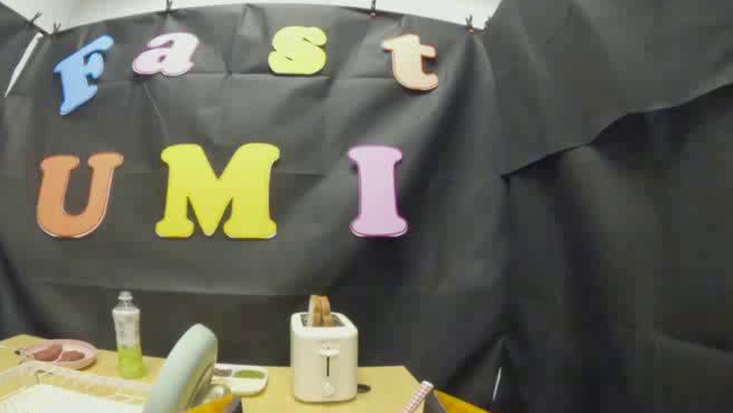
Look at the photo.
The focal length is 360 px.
Q1. What's the distance from my viewpoint to the point at 71,357 (centimeters)?
A1. approximately 57.3 centimeters

Q2. Find the depth of the point at 271,170. In centimeters, please.
A2. approximately 102.7 centimeters

Q3. Estimate the camera's range to the point at 145,294. In centimeters, please.
A3. approximately 85.4 centimeters

Q4. What's the straight distance from the point at 226,376 over to the point at 341,364 (centimeters)?
A4. approximately 27.9 centimeters

Q5. Which is closer to the camera if you compare the point at 226,376 and the point at 378,34?
A5. the point at 226,376

Q6. How much is the distance from the point at 494,251 to the point at 145,294 (centimeters)?
A6. approximately 105.8 centimeters

Q7. Work out how far the point at 494,251 is from the camera's viewpoint. In centimeters, please.
A7. approximately 107.2 centimeters

Q8. Kindly provide the distance between the point at 71,357 and the point at 271,170. In centimeters, please.
A8. approximately 81.6 centimeters

